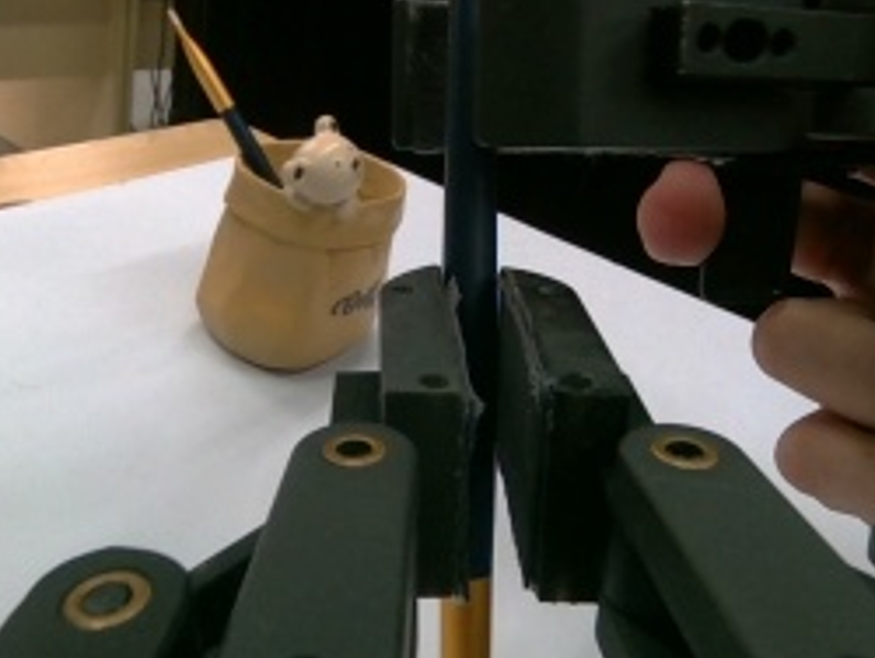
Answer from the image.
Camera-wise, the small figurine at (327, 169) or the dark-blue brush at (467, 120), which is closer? The dark-blue brush.
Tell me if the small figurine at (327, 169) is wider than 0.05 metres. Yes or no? No.
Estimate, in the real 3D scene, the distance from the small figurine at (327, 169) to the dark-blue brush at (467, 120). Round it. 18 centimetres.
